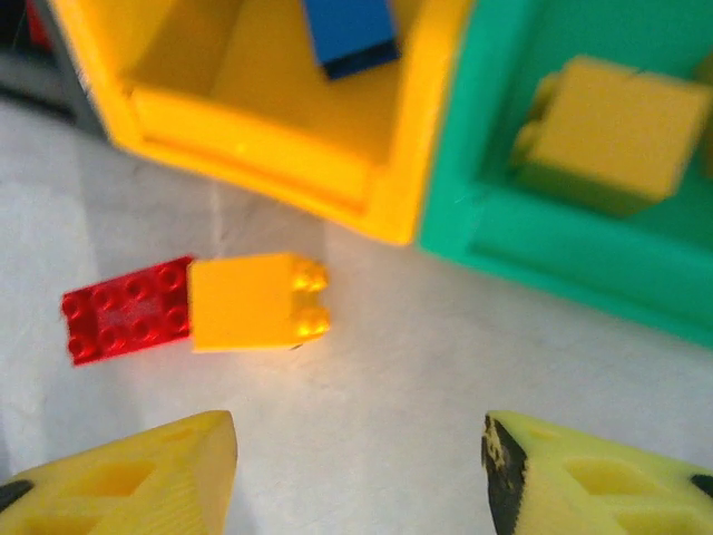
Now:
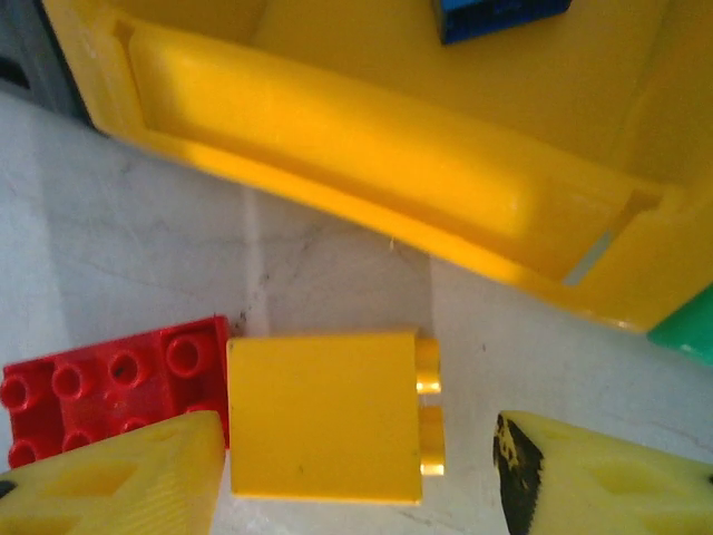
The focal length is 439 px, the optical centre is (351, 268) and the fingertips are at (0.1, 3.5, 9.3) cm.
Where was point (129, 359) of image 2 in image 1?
[136, 283]
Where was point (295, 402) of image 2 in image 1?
[225, 296]
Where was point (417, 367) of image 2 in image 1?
[292, 272]
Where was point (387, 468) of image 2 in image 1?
[273, 328]
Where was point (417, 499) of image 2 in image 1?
[289, 344]
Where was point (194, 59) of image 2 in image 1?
[168, 106]
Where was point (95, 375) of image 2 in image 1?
[116, 294]
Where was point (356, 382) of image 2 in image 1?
[258, 282]
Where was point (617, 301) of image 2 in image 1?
[386, 230]
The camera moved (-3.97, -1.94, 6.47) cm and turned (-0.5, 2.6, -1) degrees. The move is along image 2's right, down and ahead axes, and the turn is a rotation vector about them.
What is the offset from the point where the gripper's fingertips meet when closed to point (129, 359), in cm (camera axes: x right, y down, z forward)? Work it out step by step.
Match in image 1: (136, 283)
Lens distortion: small
Without the rotation = (136, 283) rotated by (0.5, -2.6, 1) degrees = (111, 275)
Disparity in y = 275 − 359 = -84 px
Pixels from centre = 275 − 268 = 7 px
Depth = (focal length × move down − pixels from centre × move ahead) / disparity = (439 × (-1.94) − 7 × 6.47) / (-84) = (-851.66 − 45.29) / (-84) = -896.95 / (-84) = 10.7 cm
Right of the camera = (x − centre x) × depth / focal length = (129 − 351) × 10.7 / 439 = -5.4 cm
Down from the camera = (y − centre y) × depth / focal length = (359 − 268) × 10.7 / 439 = 2.2 cm
From the fingertips = (right, down, depth) − fingertips = (-5.4, 2.2, 10.7) − (0.1, 3.5, 9.3) = (-5.5, -1.3, 1.4) cm
Between the fingers? no
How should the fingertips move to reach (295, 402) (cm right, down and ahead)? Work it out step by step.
Match in image 1: (225, 296)
Lens distortion: small
Without the rotation = (225, 296) rotated by (0.5, -2.6, 1) degrees = (203, 290)
Disparity in y = 290 − 402 = -112 px
Pixels from centre = 290 − 268 = 22 px
Depth = (focal length × move down − pixels from centre × move ahead) / disparity = (439 × (-1.94) − 22 × 6.47) / (-112) = (-851.66 − 142.34) / (-112) = -994 / (-112) = 8.9 cm
Right of the camera = (x − centre x) × depth / focal length = (295 − 351) × 8.9 / 439 = -1.1 cm
Down from the camera = (y − centre y) × depth / focal length = (402 − 268) × 8.9 / 439 = 2.7 cm
From the fingertips = (right, down, depth) − fingertips = (-1.1, 2.7, 8.9) − (0.1, 3.5, 9.3) = (-1.2, -0.8, -0.4) cm
Between the fingers? yes
